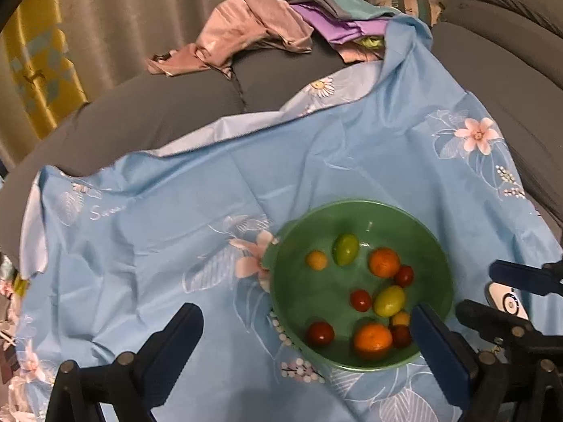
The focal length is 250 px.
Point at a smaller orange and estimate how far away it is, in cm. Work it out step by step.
Pixel: (383, 260)
Edges: (384, 247), (384, 278)
Apparent span = 278 - 247 = 31 px
Physical span ≈ 4.0 cm
Depth = focal length * physical span / apparent span = 250 * 4.0 / 31 = 32.3 cm
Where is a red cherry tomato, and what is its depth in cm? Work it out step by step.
Pixel: (320, 334)
Edges: (306, 333), (334, 333)
Apparent span = 334 - 306 = 28 px
Physical span ≈ 3.2 cm
Depth = focal length * physical span / apparent span = 250 * 3.2 / 28 = 28.6 cm
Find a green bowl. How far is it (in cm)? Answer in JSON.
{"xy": [305, 294], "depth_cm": 31.1}
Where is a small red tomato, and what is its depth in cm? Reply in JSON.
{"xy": [361, 299], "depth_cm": 29.1}
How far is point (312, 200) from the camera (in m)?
0.396
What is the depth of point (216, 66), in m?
0.416
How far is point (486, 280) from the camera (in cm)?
32.1
